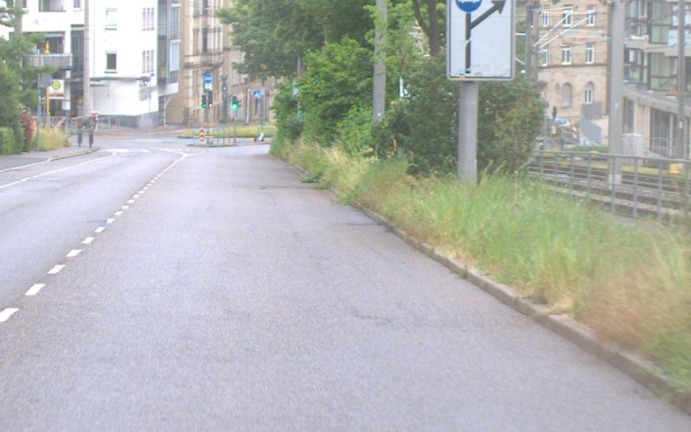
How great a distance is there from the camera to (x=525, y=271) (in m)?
23.3

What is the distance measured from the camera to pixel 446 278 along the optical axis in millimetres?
25034

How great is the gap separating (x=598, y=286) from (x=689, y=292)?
4211mm

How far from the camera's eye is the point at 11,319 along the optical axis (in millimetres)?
18469

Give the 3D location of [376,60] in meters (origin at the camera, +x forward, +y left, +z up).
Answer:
(62.55, -0.79, 3.94)

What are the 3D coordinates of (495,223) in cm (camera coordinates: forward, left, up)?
(2750, -168, -8)

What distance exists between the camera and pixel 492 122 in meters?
36.2

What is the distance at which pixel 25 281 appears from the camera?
2281 centimetres

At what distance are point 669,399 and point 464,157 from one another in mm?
22843

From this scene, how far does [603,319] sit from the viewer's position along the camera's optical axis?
18456 mm

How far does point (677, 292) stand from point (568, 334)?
76.5 inches

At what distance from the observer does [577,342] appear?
686 inches

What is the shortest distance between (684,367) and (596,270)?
17.8 feet

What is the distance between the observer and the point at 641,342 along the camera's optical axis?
1620 centimetres

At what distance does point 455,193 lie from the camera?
35158 mm

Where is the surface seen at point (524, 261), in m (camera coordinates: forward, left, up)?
(24.14, -1.76, -0.44)

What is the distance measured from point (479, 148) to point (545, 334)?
60.6 feet
